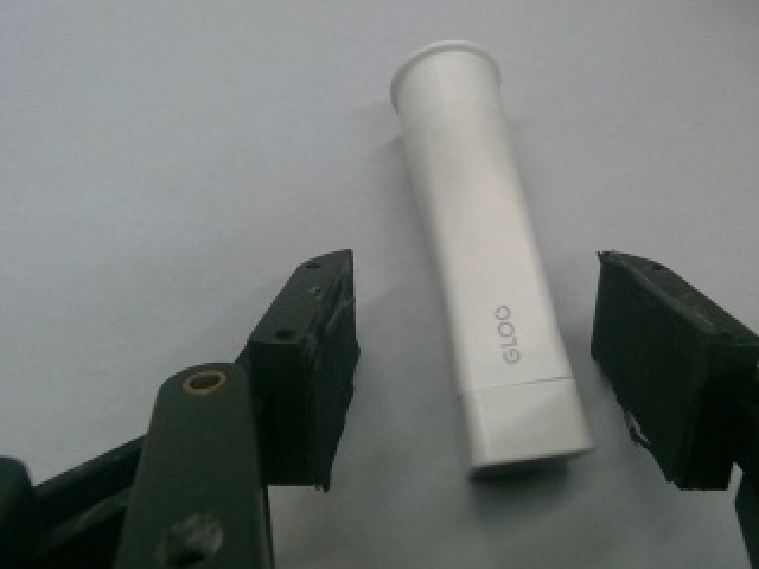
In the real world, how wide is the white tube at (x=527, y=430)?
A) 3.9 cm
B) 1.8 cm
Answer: B
